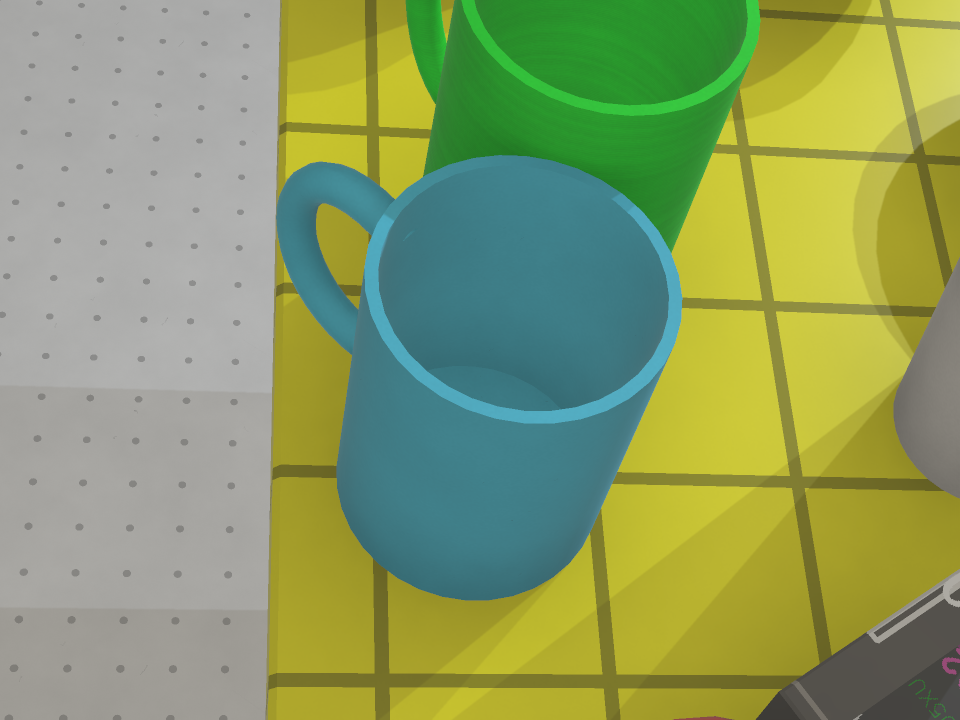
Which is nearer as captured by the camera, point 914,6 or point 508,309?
point 508,309

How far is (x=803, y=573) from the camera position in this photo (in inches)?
17.45

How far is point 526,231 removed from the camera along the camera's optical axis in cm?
40.3

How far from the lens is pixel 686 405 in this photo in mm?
465

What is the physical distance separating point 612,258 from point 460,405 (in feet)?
0.222

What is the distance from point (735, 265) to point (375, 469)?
150mm

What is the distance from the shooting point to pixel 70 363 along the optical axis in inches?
51.60

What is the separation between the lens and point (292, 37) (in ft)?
1.689

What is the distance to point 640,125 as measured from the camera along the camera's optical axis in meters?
0.373

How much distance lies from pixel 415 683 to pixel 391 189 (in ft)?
0.496

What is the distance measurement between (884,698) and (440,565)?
109 mm

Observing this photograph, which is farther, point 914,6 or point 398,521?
point 914,6

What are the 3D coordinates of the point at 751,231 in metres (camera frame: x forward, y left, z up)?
(0.500, -0.081, 0.038)

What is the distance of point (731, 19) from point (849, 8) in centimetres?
16.7

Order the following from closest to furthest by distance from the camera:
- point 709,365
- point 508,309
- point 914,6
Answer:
point 508,309, point 709,365, point 914,6

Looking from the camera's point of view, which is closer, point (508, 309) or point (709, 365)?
point (508, 309)

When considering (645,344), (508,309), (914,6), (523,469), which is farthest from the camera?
(914,6)

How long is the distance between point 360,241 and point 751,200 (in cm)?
12.0

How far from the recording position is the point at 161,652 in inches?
47.23

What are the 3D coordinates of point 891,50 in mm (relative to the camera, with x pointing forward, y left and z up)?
(547, -134, 101)

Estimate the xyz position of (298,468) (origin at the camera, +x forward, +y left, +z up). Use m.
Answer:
(0.439, 0.047, -0.028)

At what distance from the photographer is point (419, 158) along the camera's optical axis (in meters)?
0.497

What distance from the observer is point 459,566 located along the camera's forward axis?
0.409 metres
